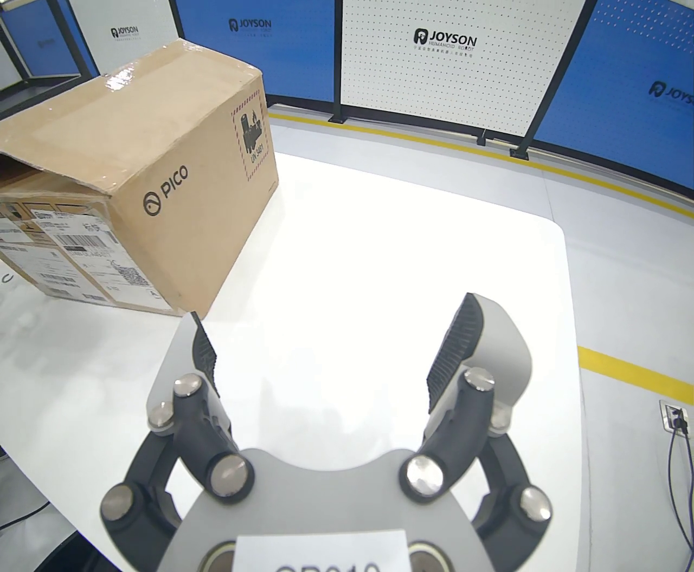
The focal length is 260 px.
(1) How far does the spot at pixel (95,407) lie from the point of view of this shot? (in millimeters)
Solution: 250 millimeters
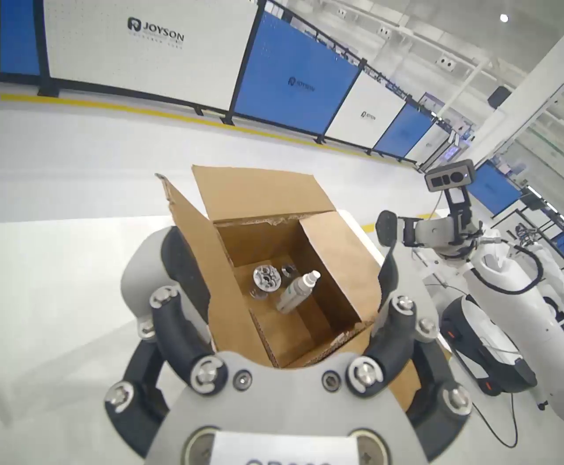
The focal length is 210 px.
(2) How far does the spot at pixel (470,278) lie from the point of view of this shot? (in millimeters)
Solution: 341 millimeters
